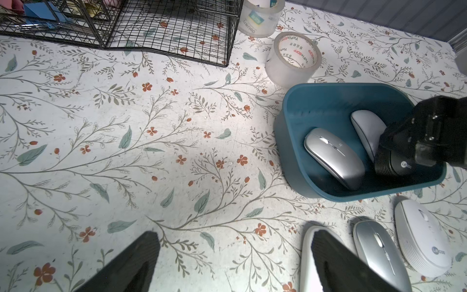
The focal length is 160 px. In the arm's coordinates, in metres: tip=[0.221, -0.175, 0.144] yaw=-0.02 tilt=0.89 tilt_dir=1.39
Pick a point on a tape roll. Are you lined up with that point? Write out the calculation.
Tape roll: at (294, 58)
Spot straight below the gripper: (214, 228)
Gap right in the image ≈ 0.159 m
Gap up in the image ≈ 0.309 m
Image right, in the arm's axes = (cos(yaw), sin(yaw)) = (cos(-0.02), sin(-0.02)) = (1.000, -0.020)
Image up, in the arm's axes = (-sin(yaw), cos(yaw)) = (0.020, 1.000)
Move = gap right × image right + gap up × image up = 0.159 × (1.000, -0.020) + 0.309 × (0.020, 1.000) = (0.165, 0.306) m
New position = tip + move = (0.221, -0.175) + (0.165, 0.306) = (0.386, 0.131) m
Distance to move = √(0.165² + 0.306²) = 0.348 m
Lined up (within 0.02 m)? 0.348 ≥ 0.02, so no
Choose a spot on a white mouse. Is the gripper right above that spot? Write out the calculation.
White mouse: at (420, 234)
Spot straight below the gripper: (214, 228)
Gap right in the image ≈ 0.298 m
Gap up in the image ≈ -0.010 m
Image right, in the arm's axes = (cos(yaw), sin(yaw)) = (cos(-0.02), sin(-0.02)) = (1.000, -0.020)
Image up, in the arm's axes = (-sin(yaw), cos(yaw)) = (0.020, 1.000)
Move = gap right × image right + gap up × image up = 0.298 × (1.000, -0.020) + (-0.010) × (0.020, 1.000) = (0.298, -0.016) m
New position = tip + move = (0.221, -0.175) + (0.298, -0.016) = (0.519, -0.191) m
Distance to move = √(0.298² + (-0.016)²) = 0.298 m
Lined up (within 0.02 m)? 0.298 ≥ 0.02, so no
